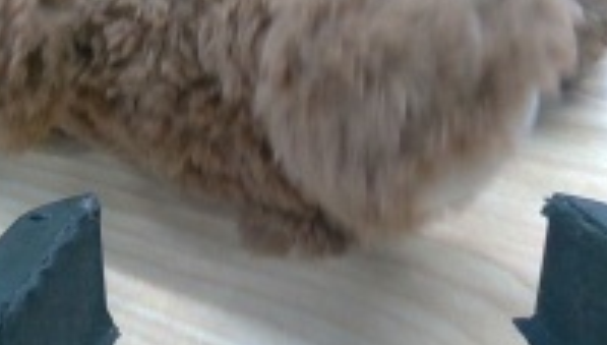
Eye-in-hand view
(1) Checking: how far is pixel (202, 328) from pixel (513, 212) in centimetres?
Solution: Estimated: 10.7 cm.
(2) Find the real distance, not the image one, between pixel (596, 56) and pixel (288, 337). I need it in centimetres.
Solution: Looks like 16.7 cm.
(3) Please report the distance between the lens and pixel (175, 154). I need it in centimetres.
Solution: Pixel (175, 154) sits about 20.8 cm away.
(4) distance from camera to pixel (513, 212) in centimetres?
Solution: Roughly 22.0 cm from the viewpoint.
